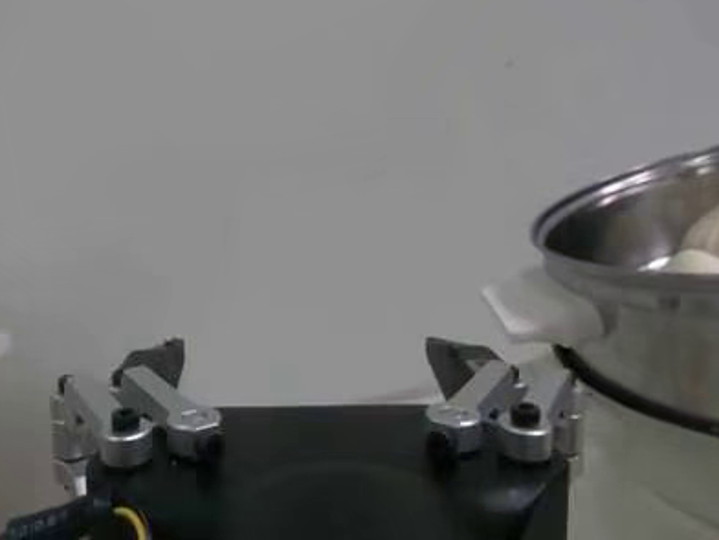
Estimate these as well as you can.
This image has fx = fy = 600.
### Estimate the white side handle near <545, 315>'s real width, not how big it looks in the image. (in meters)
About 0.040 m.

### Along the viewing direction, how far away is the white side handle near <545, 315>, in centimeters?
About 30.9 cm.

